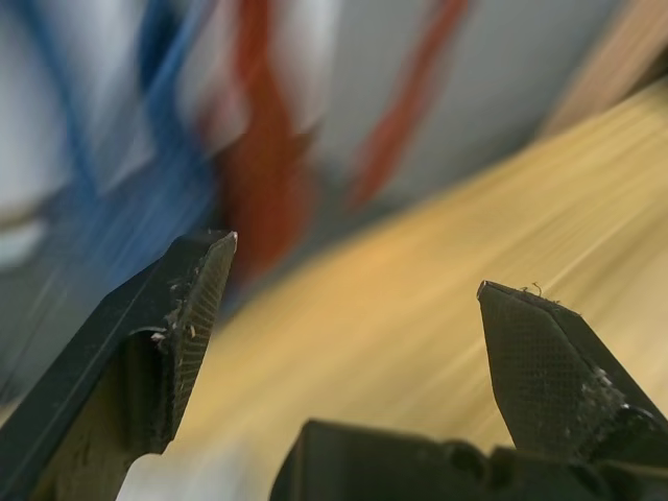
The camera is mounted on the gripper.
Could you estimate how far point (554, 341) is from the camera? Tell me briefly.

Roughly 7.5 centimeters.

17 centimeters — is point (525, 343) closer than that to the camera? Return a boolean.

true

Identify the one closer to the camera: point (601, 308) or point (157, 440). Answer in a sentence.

Pretty sure it's point (157, 440).

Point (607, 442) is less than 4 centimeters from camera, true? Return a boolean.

false

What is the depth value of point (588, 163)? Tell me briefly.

Somewhere near 31.3 centimeters.

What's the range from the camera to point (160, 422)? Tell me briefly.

About 6.7 centimeters from the camera.

